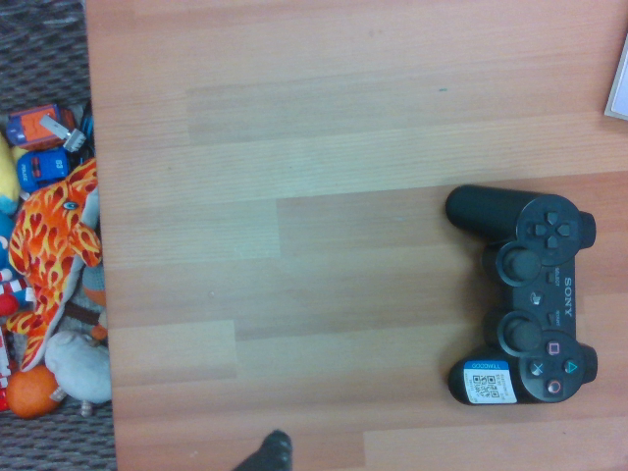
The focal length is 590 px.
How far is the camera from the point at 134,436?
439mm

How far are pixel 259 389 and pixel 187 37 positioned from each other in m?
0.26

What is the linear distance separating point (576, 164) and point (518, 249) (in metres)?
0.10

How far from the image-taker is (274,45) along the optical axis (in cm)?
44.1

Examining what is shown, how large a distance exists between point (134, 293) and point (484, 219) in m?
0.26

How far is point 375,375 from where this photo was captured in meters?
0.43

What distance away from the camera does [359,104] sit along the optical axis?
1.436ft

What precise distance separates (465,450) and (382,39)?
0.996 ft

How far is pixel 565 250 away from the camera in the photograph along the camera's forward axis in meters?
0.39

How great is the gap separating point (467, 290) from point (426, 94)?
0.480 feet

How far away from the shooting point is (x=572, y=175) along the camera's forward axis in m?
0.43

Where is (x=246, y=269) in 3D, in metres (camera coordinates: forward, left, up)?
(0.439, 0.051, -0.030)

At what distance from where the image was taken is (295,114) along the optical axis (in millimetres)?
439

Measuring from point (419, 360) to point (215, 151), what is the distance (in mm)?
214

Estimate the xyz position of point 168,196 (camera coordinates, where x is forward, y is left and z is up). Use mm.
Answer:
(442, 109, 24)

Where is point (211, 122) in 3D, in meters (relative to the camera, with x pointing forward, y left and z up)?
(0.441, 0.077, 0.079)

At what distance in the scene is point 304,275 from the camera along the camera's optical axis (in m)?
0.44

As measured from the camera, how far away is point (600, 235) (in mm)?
430
